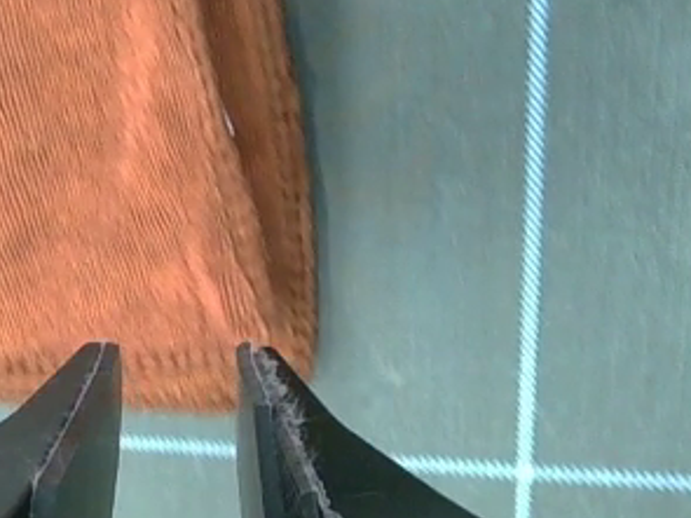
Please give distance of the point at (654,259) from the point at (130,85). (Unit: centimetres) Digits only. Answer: 11.2
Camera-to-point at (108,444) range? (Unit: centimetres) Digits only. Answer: 12.3
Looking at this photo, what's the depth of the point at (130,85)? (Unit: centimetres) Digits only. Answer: 19.0
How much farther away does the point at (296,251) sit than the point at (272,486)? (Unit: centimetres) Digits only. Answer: 9.9
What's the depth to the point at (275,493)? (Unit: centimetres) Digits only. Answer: 9.9
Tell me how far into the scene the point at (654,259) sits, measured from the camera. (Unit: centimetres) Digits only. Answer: 19.2
